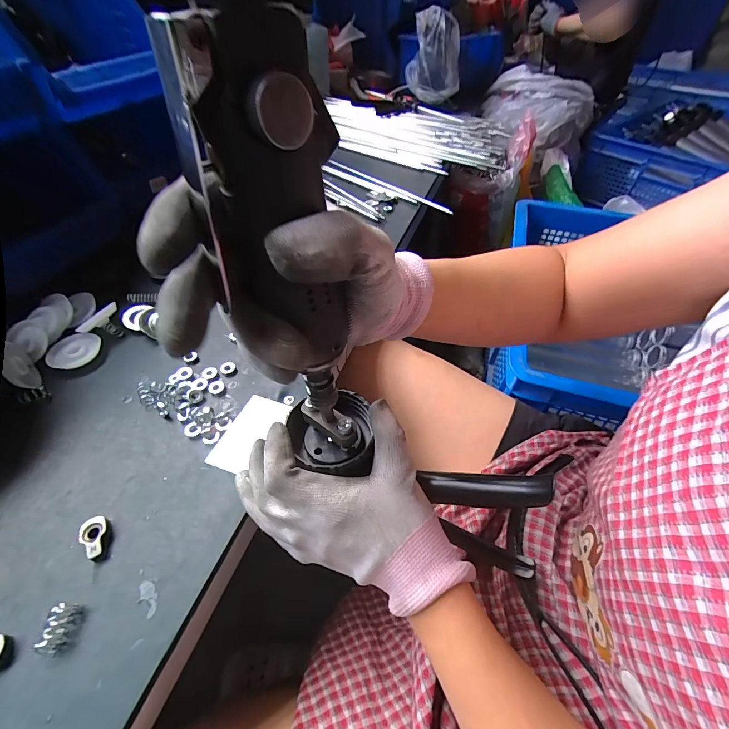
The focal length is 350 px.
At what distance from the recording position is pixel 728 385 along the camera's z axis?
17.0 centimetres

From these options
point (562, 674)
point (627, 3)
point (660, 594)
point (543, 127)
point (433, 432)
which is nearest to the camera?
point (660, 594)

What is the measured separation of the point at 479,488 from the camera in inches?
8.87

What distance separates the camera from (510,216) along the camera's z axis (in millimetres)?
952

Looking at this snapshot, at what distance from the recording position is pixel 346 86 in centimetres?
128.1

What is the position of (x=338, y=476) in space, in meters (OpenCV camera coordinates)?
(-0.017, 0.073, 0.230)

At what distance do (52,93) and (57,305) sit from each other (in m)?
0.253

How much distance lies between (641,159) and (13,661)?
1576 mm

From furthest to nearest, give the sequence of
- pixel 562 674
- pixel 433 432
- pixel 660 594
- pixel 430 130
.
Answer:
pixel 430 130 → pixel 433 432 → pixel 562 674 → pixel 660 594

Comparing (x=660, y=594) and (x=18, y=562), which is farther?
(x=18, y=562)

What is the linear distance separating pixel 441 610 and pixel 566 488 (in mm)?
180

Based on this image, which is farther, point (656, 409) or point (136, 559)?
point (136, 559)

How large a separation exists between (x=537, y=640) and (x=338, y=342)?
263 mm

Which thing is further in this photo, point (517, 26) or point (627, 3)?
point (517, 26)

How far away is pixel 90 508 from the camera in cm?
26.8

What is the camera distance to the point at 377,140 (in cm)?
87.6

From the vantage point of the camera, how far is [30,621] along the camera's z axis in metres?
0.222

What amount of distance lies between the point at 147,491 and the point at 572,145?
1.386 metres

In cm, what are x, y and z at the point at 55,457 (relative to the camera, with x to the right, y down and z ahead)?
(-26.4, 8.0, 29.9)

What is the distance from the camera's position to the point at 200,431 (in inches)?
12.15

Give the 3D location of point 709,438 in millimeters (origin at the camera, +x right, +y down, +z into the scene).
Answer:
(161, 34, 162)

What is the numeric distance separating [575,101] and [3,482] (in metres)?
1.451

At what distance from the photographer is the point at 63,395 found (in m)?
0.341
